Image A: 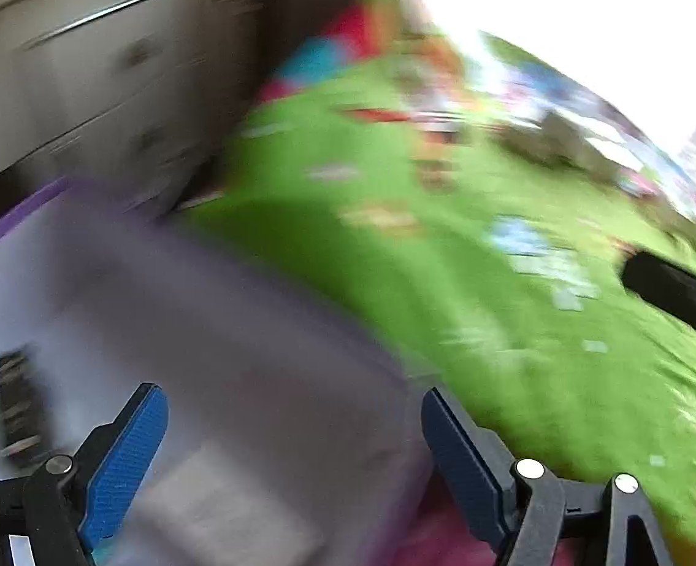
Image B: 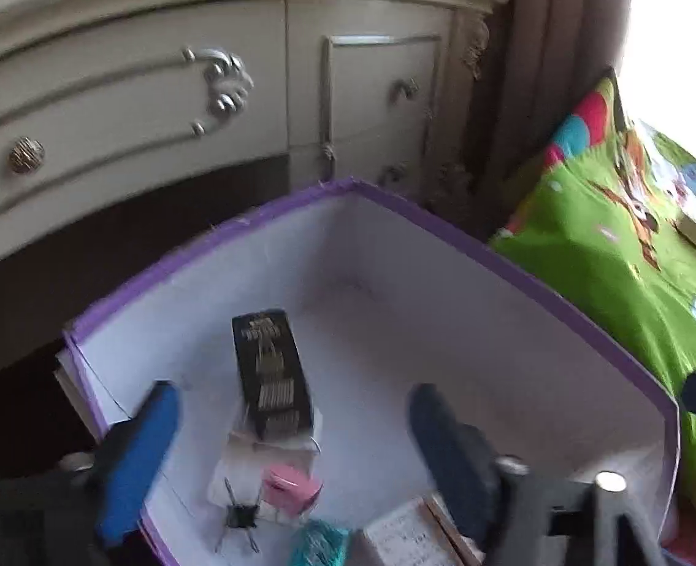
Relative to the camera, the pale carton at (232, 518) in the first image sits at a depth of 18.5 centimeters.
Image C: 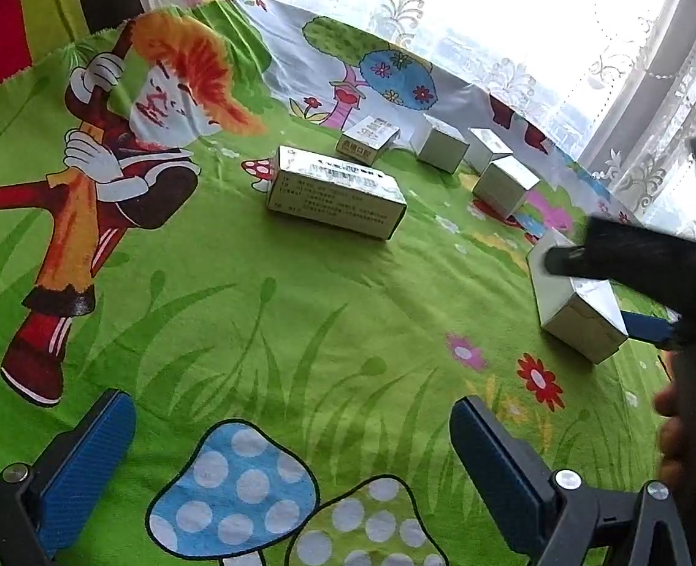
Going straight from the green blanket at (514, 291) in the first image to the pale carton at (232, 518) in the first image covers 23.6 centimeters.
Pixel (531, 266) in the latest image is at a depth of 27.6 centimeters.
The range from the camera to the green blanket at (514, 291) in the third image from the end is 25.1 centimeters.
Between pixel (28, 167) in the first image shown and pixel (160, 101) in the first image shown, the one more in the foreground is pixel (28, 167) in the first image shown.
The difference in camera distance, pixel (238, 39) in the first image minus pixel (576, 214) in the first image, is 7.8 centimeters.
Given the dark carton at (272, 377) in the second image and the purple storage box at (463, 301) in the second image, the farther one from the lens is the purple storage box.
